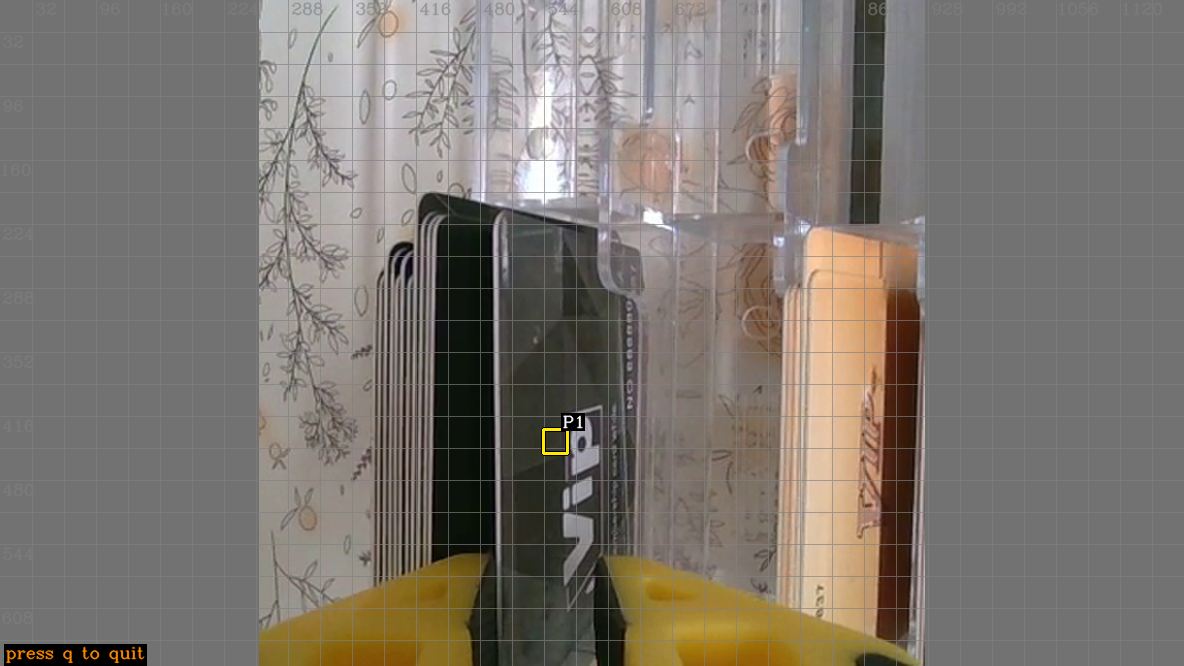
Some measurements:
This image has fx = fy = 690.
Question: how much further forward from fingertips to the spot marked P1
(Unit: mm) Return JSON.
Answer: {"answer_mm": 13}

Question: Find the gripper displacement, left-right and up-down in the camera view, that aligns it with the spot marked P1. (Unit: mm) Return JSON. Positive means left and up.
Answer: {"left_mm": -1, "up_mm": 15}

